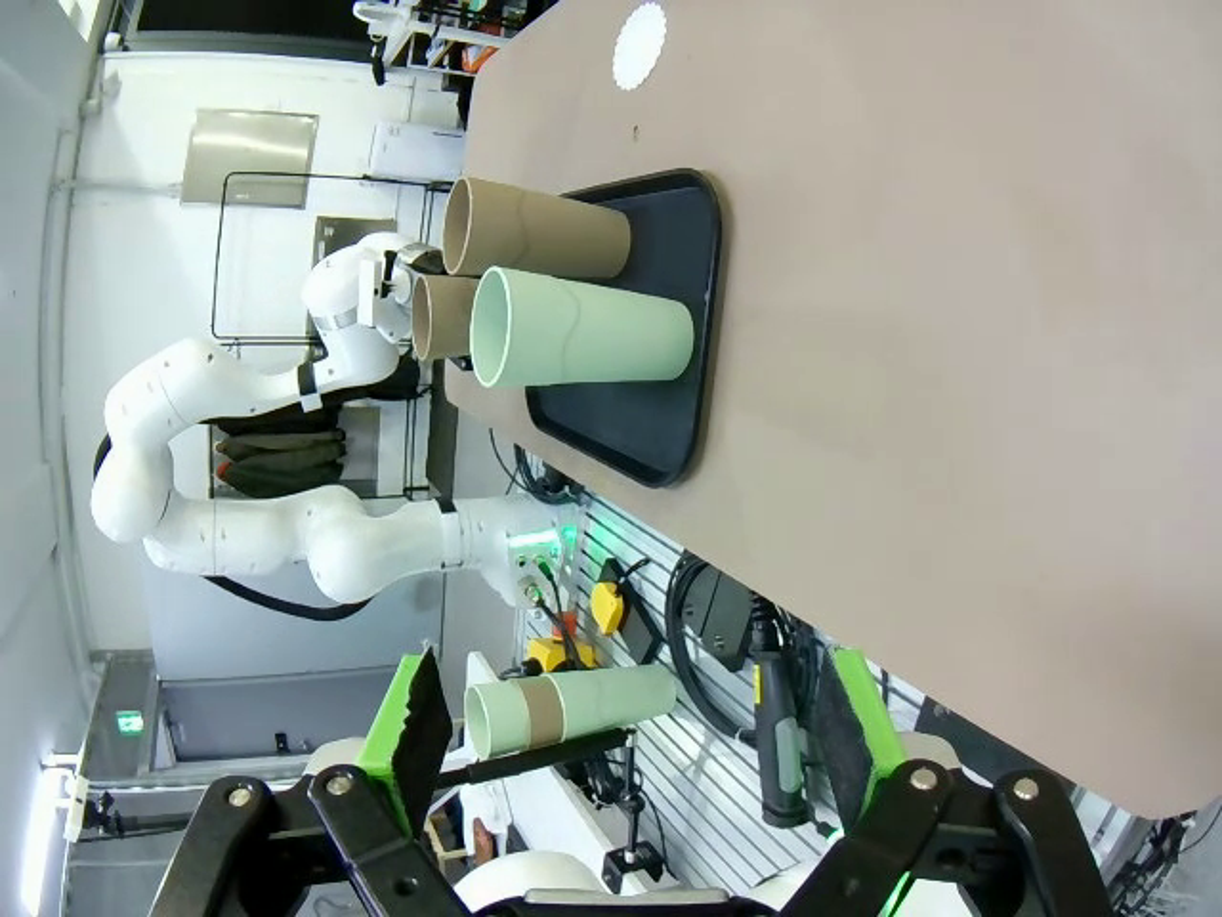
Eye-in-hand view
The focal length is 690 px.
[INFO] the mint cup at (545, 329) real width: 2.8 inches
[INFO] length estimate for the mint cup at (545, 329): 6.8 inches
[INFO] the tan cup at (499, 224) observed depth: 21.3 inches
